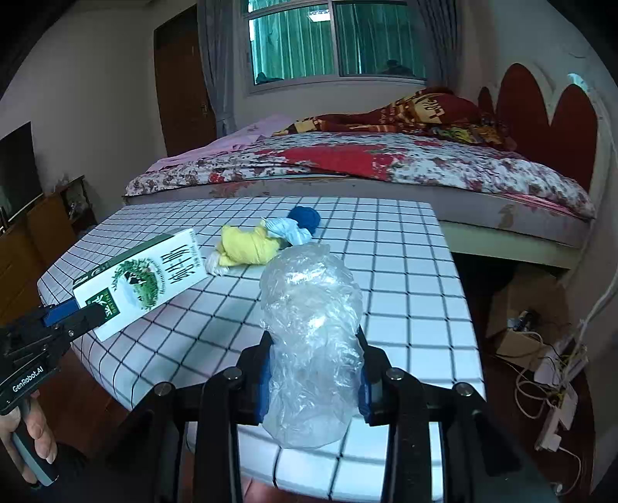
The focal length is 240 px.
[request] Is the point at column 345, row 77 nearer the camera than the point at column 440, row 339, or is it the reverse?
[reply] the point at column 440, row 339
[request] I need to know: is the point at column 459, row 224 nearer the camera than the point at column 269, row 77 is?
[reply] yes
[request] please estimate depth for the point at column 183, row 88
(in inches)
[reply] 65.1 inches
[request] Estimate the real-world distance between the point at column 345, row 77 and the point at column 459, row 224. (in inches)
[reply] 67.7 inches
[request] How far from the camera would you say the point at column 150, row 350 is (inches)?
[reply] 9.0 inches
